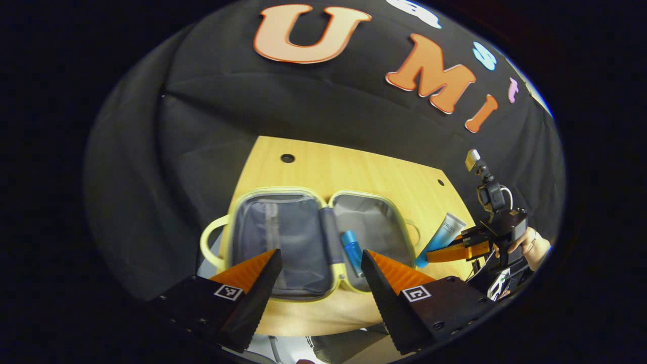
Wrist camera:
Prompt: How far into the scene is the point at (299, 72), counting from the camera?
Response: 38.7 cm

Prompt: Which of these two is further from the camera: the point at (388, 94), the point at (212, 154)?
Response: The point at (212, 154)

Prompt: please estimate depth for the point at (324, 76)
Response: 40.5 cm

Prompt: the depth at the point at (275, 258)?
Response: 12.8 cm

